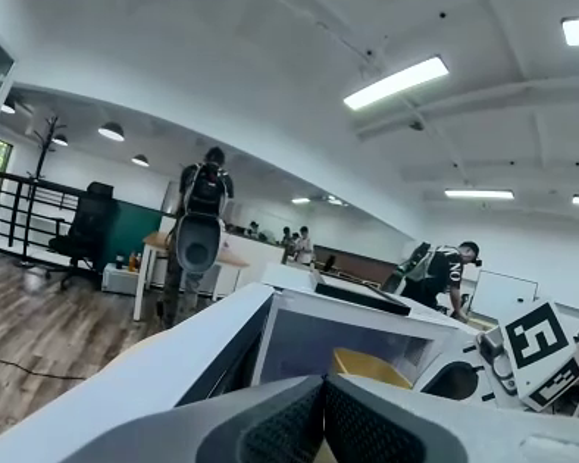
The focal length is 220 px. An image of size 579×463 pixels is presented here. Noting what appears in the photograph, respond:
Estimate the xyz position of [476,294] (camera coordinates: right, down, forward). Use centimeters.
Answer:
(388.5, 122.9, 352.1)

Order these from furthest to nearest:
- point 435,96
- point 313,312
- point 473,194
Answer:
1. point 473,194
2. point 435,96
3. point 313,312

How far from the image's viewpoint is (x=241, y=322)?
15.4 cm

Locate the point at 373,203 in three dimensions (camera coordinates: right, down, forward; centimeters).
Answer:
(172.2, -60.9, 438.6)

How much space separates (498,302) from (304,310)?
5072mm

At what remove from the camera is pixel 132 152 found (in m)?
4.642

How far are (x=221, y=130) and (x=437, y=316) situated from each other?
3372 millimetres

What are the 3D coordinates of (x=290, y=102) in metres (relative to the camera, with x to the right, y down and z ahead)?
(-0.033, -2.092, 3.428)

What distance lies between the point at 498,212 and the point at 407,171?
2.245m

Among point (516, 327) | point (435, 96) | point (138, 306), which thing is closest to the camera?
point (516, 327)

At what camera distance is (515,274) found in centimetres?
298.4

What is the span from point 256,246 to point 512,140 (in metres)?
4.133

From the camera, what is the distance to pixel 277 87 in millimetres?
3305

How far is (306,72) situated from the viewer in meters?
3.130

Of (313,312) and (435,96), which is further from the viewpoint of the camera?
(435,96)

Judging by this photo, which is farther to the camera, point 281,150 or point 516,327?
point 281,150

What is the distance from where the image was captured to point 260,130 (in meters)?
3.300

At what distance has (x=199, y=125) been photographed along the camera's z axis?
114.94 inches

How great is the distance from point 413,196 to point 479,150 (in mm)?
2108

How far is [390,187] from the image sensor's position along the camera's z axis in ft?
14.876

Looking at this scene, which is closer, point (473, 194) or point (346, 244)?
point (473, 194)

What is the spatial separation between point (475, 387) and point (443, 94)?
138.73 inches

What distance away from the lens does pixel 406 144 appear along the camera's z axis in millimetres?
3708
